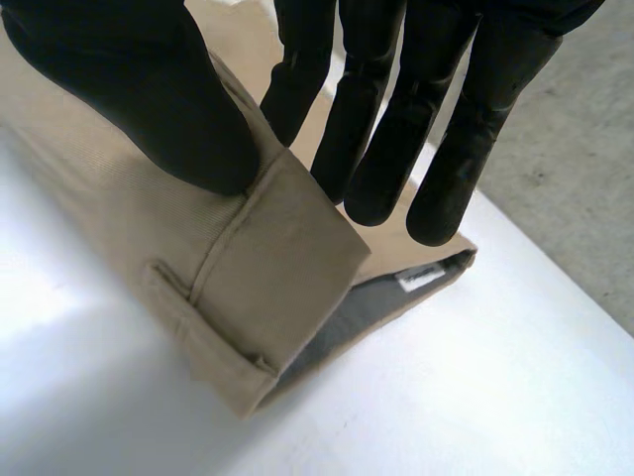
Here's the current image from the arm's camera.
Input: What's the range from the camera to the label near 421,279? (Unit: centimeters)
Output: About 32.0 centimeters.
Input: depth check: the spot at 508,140 vs the spot at 64,272, which is farther
Output: The spot at 508,140.
Input: Give me the direct distance from the label near 421,279 to the spot at 42,232. (Unit: centimeters)
Output: About 26.0 centimeters.
Input: Which of the spot at 362,321 or the spot at 318,409 is the shorter distance from the camera?
Output: The spot at 318,409.
